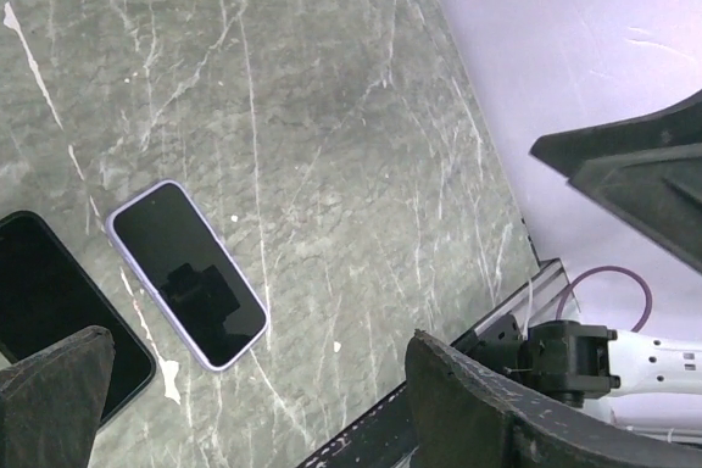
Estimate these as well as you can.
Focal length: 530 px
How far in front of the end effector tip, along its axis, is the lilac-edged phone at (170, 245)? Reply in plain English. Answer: Along the gripper's pointing direction, the lilac-edged phone at (170, 245) lies ahead of the fingertips by 0.201 metres.
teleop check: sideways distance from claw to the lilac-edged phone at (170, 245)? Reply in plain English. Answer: Laterally, the lilac-edged phone at (170, 245) lies away from the gripper tips by 0.081 metres left.
